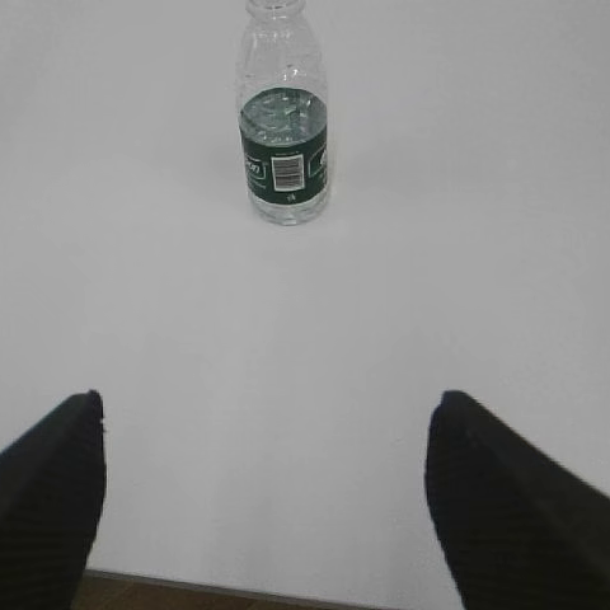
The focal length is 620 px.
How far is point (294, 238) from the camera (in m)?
0.452
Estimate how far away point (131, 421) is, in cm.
37.3
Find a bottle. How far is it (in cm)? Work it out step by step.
Pixel: (281, 70)
Edge pixels: (239, 112), (327, 111)
Span in pixels = √((327 - 239)² + (112 - 111)²) = 88 px
True span ≈ 5.5 cm
Distance from the camera = focal length × true span / span in pixels = 620 × 5.5 / 88 = 38.8 cm
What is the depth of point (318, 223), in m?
0.458
